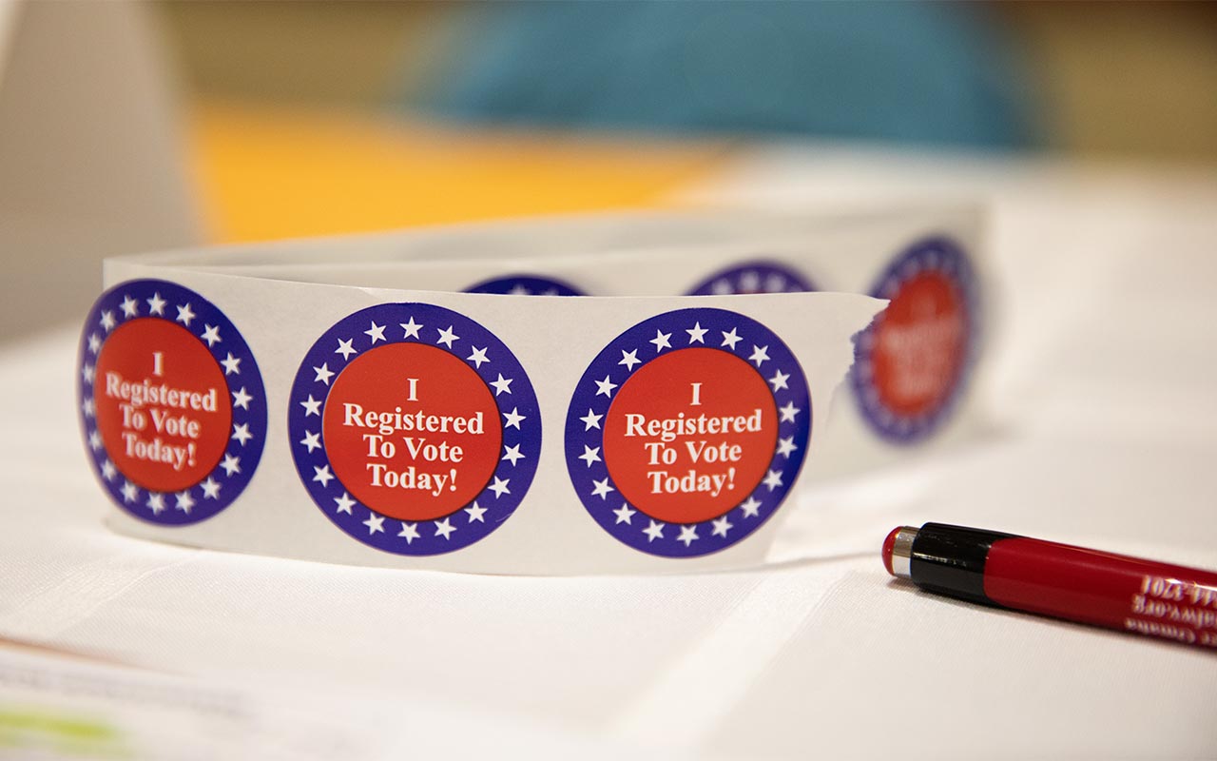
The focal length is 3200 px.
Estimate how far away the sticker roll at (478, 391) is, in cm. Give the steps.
Edge pixels: (79, 413), (967, 385)
Physical size ≈ 16.8 cm
Size in the image = √((967 − 79)² + (413 − 385)²) = 888 px
Distance from the camera = focal length × physical size ÷ size in the image = 3200 × 16.8 ÷ 888 = 60.5 cm
